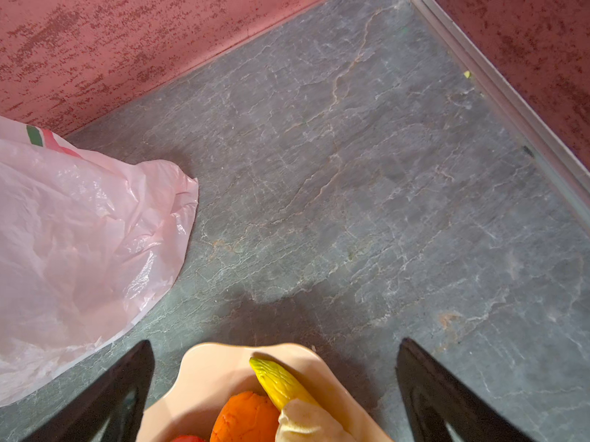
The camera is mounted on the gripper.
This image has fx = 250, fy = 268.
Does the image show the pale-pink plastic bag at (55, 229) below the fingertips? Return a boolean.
False
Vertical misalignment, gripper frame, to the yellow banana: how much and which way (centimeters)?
down: 11.4
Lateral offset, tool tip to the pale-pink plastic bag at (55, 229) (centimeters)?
left: 17.8
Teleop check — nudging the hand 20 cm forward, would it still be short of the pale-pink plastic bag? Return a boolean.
False
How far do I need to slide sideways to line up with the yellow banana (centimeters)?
right: 1.0
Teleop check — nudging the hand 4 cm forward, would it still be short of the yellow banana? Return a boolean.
True
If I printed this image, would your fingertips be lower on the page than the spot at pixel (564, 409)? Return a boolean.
False
